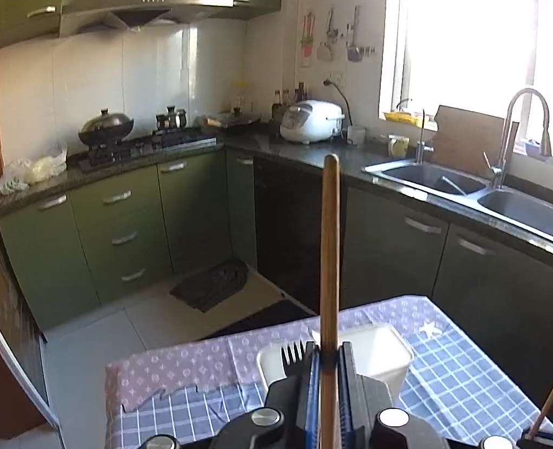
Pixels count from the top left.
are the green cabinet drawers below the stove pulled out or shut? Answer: The green drawers below the stove are shut.
The spot at 306,257 is how far from the camera? Answer: ~1.49 m.
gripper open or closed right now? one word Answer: Closed
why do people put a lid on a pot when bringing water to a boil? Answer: A lid traps heat and steam, so the water boils faster and uses less energy.
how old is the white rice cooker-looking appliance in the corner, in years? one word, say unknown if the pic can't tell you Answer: Unknown
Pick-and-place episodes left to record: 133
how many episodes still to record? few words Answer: 133 episodes left
